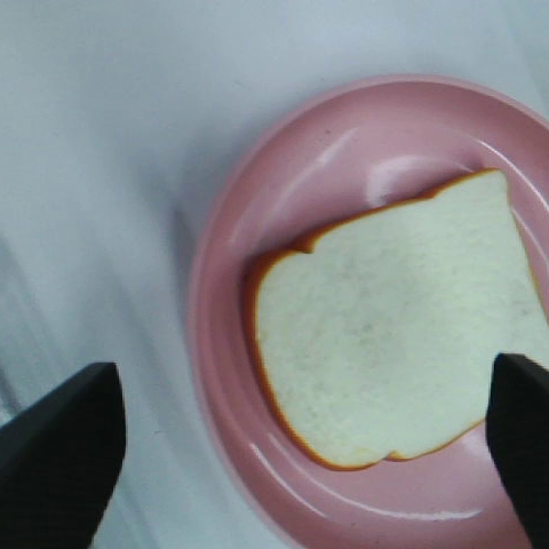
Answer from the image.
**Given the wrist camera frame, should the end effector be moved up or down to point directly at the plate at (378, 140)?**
It has to go up to point at the plate at (378, 140).

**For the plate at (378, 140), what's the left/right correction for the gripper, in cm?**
Should be 3.6 centimetres right.

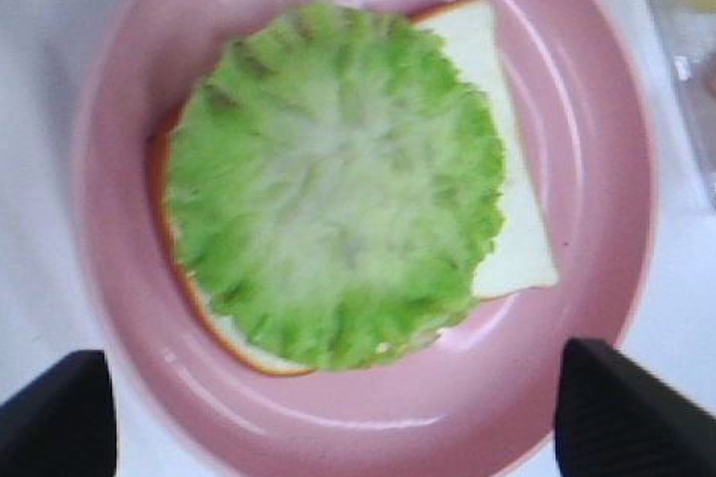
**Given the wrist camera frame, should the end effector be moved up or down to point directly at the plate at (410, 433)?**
It has to go down to point at the plate at (410, 433).

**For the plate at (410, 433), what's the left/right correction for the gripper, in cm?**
Should be 3.1 centimetres right.

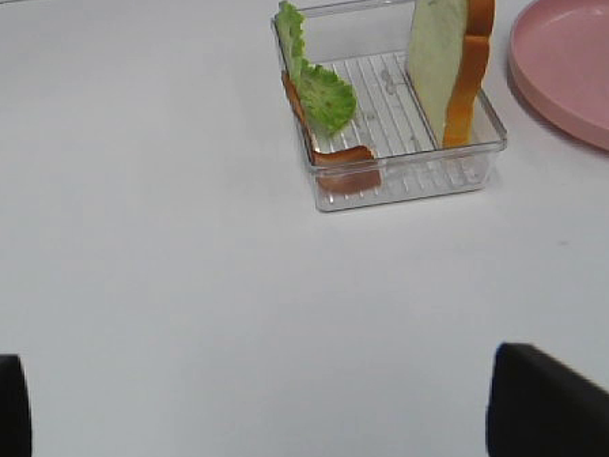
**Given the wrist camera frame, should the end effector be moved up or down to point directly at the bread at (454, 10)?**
It has to go up to point at the bread at (454, 10).

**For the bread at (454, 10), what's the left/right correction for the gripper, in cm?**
Should be 13.7 centimetres right.

